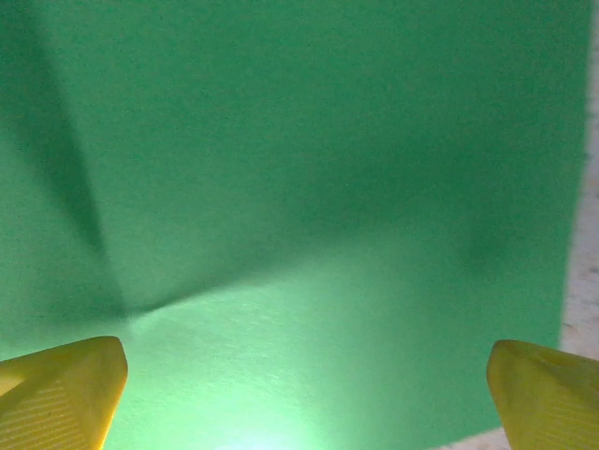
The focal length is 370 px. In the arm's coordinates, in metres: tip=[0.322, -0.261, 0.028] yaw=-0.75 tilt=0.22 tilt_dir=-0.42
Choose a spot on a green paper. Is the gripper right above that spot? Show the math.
Green paper: pixel (309, 201)
Going straight down, the gripper lands at: (293, 320)
Offset right in the picture ~ 0.004 m
Offset up in the picture ~ 0.037 m
Picture right, in the arm's axes = (cos(yaw), sin(yaw)) = (cos(-0.75), sin(-0.75)) = (0.732, -0.682)
Picture up, in the arm's axes = (-sin(yaw), cos(yaw)) = (0.682, 0.732)
Move = offset right * picture right + offset up * picture up = 0.004 * (0.732, -0.682) + 0.037 * (0.682, 0.732) = (0.028, 0.024) m
Target = tip + move = (0.322, -0.261) + (0.028, 0.024) = (0.350, -0.237) m
Length of the move = sqrt(0.028**2 + 0.024**2) = 0.037 m
Lined up (within 0.02 m)? 0.037 >= 0.02, so no
